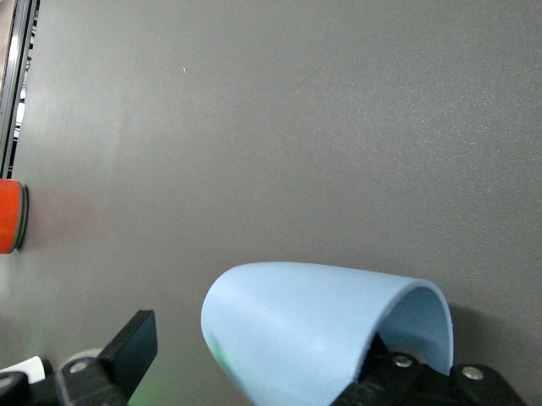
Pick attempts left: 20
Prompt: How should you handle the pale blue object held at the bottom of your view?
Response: Hold it gently but firmly by its wall so that it doesn't slip or get squeezed out of shape.

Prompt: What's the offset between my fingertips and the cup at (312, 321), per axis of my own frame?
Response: Right: 2.4 cm, up: 2.7 cm and back: 4.9 cm

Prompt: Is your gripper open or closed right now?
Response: Its two jaws are spread well apart at the bottom of the view, so it looks open.

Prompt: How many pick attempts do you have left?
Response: I have 20 pick attempts left.

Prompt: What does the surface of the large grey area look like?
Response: It's mostly plain and smooth-looking, with a fine speckled grain and a soft sheen.

